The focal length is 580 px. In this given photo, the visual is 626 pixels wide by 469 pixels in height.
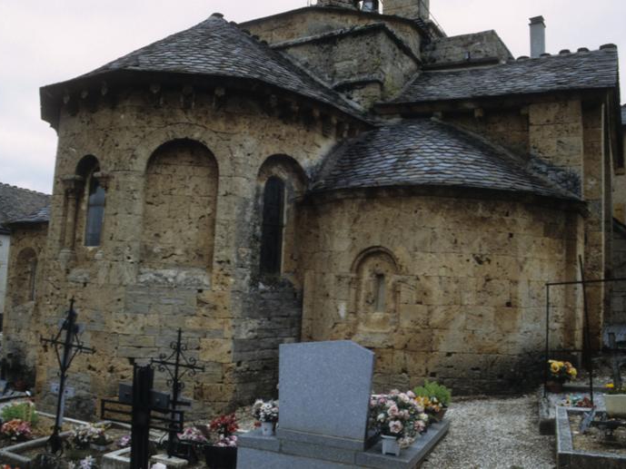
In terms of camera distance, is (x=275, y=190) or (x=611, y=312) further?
(x=611, y=312)

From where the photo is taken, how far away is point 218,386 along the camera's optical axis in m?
9.62

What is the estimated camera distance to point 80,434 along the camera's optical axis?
7979 millimetres

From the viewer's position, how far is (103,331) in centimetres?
971

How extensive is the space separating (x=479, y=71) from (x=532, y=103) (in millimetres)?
2869

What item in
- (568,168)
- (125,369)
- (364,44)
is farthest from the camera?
(364,44)

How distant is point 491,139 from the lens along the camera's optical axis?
42.2 feet

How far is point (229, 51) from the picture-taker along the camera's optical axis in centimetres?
1112

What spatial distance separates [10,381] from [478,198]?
448 inches

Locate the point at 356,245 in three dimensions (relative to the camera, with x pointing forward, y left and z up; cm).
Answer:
(1089, -82, -21)

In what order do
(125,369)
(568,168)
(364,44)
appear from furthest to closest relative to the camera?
(364,44), (568,168), (125,369)

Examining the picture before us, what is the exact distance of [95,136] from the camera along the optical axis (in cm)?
1051

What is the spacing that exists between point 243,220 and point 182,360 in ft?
8.59

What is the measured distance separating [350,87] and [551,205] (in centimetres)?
566

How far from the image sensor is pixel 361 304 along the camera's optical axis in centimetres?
1089

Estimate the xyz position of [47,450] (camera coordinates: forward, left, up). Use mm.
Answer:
(7844, 3668, -2990)

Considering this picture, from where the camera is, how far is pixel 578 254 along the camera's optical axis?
11.4 metres

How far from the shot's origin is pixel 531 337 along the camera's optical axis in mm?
10642

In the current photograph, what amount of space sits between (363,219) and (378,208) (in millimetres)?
344

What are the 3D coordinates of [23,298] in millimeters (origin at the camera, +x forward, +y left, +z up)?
(14943, 7644, -1701)

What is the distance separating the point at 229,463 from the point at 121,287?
401 centimetres

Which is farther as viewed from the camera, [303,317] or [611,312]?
[611,312]

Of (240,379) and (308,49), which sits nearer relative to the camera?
(240,379)
